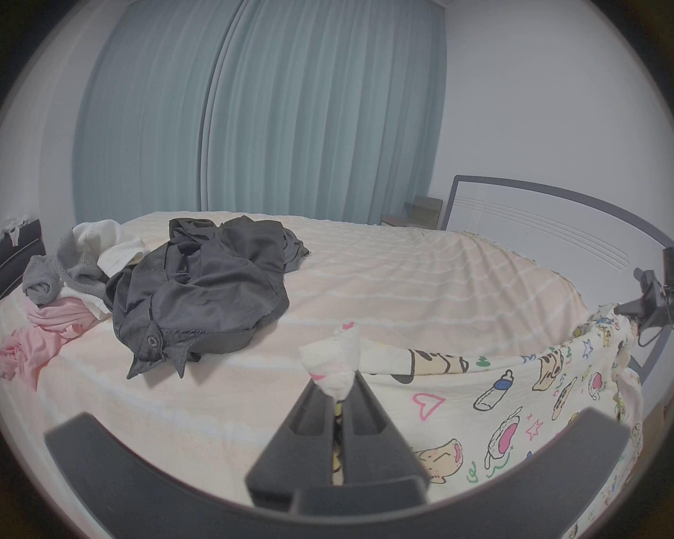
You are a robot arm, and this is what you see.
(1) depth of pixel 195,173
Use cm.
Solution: Roughly 95.1 cm.
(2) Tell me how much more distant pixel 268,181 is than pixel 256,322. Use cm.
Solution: Roughly 93.9 cm.
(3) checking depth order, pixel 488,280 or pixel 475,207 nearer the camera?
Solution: Pixel 488,280.
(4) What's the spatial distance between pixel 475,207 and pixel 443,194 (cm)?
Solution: Roughly 36.3 cm.
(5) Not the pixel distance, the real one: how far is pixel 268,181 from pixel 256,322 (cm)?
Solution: Roughly 120.8 cm.
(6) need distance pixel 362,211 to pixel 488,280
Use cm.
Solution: Roughly 109.5 cm.
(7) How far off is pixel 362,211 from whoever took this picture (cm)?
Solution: Roughly 138.2 cm.
